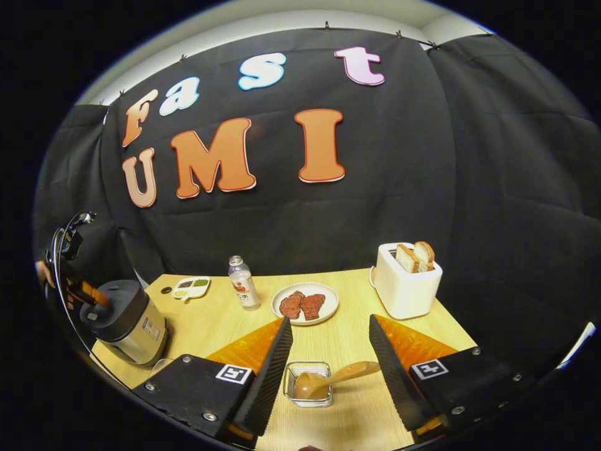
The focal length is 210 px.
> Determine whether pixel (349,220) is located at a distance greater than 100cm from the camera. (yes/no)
No.
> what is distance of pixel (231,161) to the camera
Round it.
67cm.
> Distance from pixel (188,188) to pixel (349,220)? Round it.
65cm.
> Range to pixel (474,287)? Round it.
51cm.
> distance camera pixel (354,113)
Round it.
59cm.
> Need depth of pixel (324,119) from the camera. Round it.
60cm.
